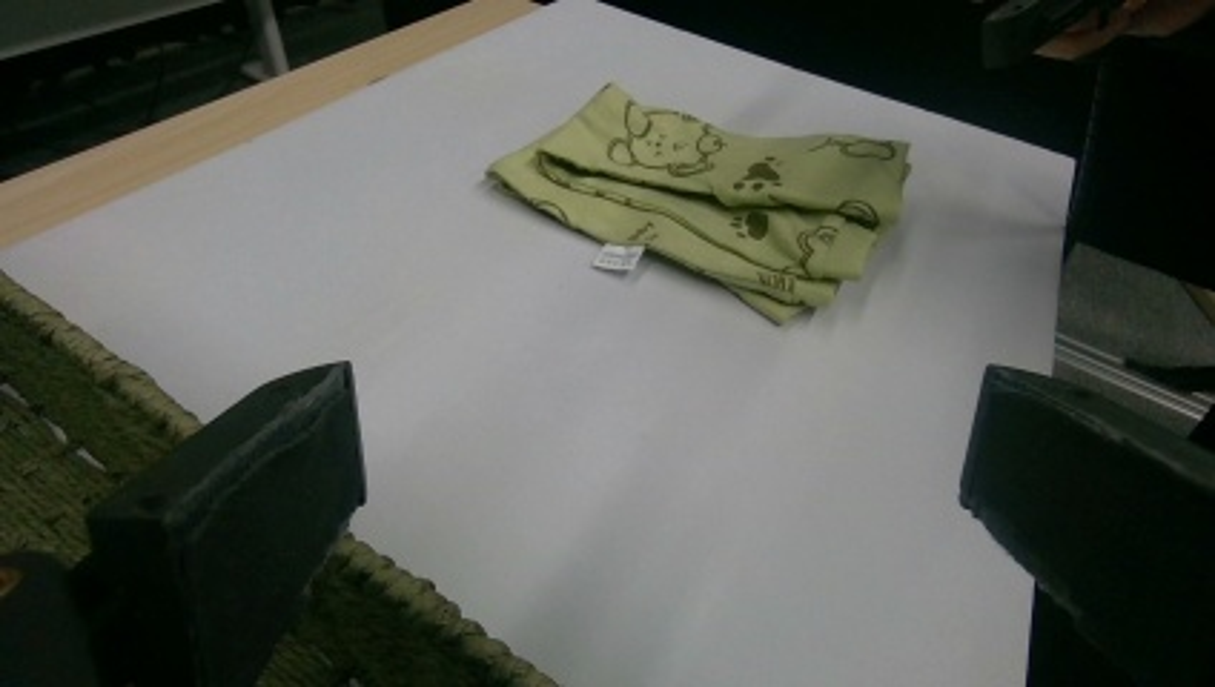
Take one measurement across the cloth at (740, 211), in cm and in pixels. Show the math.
True size ≈ 23.7 cm
Opposite edges: (495, 162), (877, 239)
Apparent size = √((877 − 495)² + (239 − 162)²) = 390 px
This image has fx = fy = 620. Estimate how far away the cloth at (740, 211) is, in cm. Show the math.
Depth = focal length × true size ÷ apparent size = 620 × 23.7 ÷ 390 = 37.7 cm
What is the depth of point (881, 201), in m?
0.361
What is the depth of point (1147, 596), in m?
0.063
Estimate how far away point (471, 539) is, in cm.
24.5
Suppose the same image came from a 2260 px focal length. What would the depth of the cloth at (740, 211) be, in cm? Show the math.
Depth = focal length × true size ÷ apparent size = 2260 × 23.7 ÷ 390 = 137.3 cm
